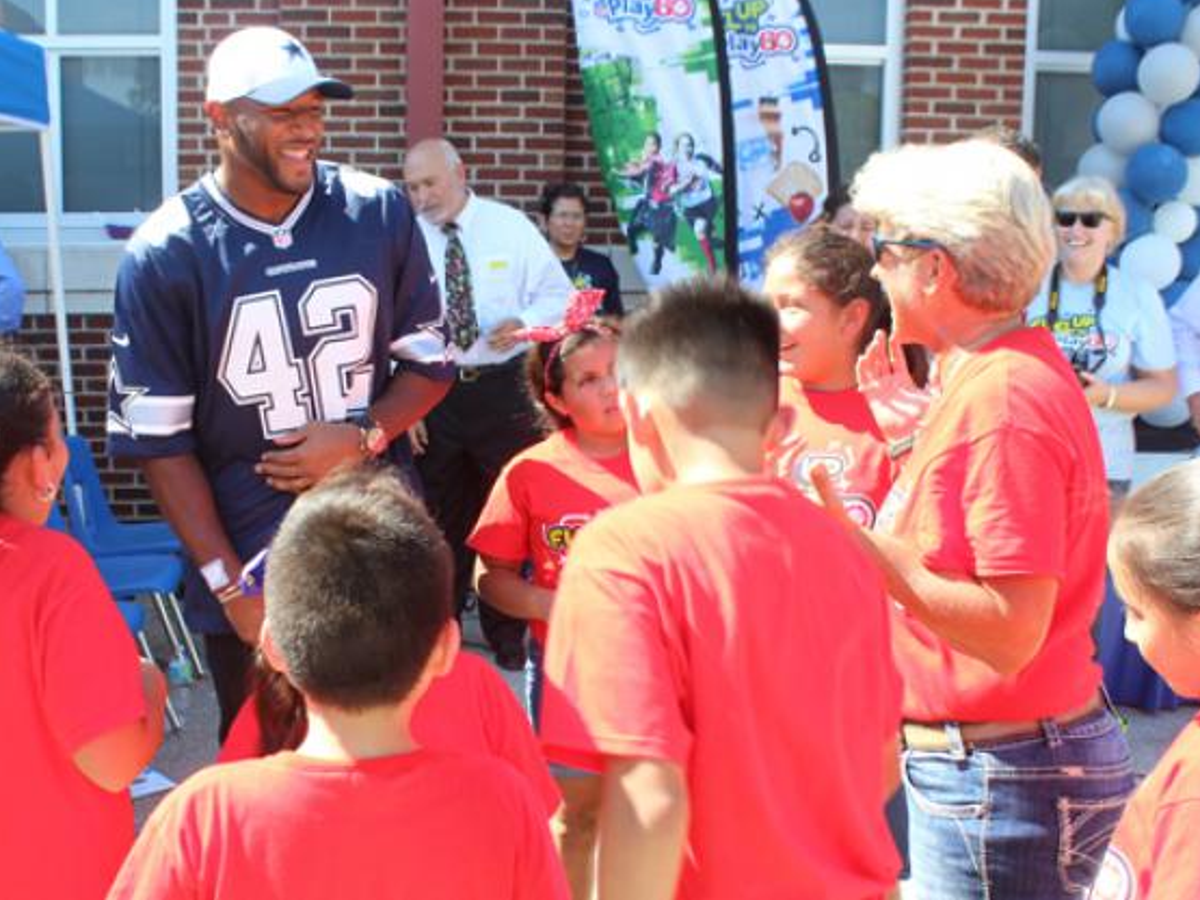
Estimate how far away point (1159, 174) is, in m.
6.773
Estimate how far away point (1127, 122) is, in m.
6.879
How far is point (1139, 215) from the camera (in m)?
6.918
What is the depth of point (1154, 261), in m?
6.746
